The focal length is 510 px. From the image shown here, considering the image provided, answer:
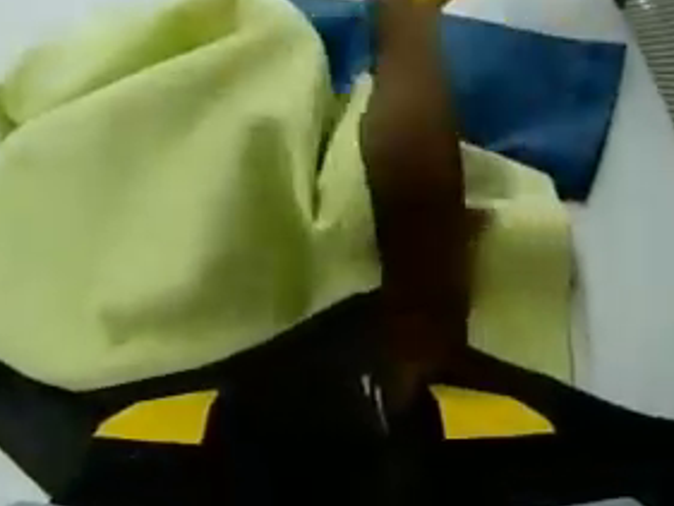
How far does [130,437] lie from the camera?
87 millimetres

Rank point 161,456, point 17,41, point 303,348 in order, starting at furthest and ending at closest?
1. point 17,41
2. point 303,348
3. point 161,456

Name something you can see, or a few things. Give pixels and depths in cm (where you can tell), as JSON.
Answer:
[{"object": "brown band", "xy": [413, 195]}, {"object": "garment", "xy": [169, 195]}, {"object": "template", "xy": [528, 87], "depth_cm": 18.1}]

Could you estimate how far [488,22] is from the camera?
20.6 centimetres

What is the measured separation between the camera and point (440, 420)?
0.097 m

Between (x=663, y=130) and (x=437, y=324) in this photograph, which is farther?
(x=663, y=130)

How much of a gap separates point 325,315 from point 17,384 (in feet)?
0.357

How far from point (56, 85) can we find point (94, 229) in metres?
0.102

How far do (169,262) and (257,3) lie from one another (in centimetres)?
9.4

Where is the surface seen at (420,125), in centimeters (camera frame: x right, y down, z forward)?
(2.0, -2.9, 11.4)

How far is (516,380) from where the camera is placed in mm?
125

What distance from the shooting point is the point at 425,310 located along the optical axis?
0.127m

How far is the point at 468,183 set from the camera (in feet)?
0.499

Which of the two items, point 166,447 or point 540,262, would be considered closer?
point 166,447

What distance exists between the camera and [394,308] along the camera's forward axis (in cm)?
12.9

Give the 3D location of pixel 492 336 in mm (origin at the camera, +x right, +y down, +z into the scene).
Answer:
(42, 24, 134)

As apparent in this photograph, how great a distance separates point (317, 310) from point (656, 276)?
102 millimetres

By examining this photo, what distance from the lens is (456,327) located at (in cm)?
12.9
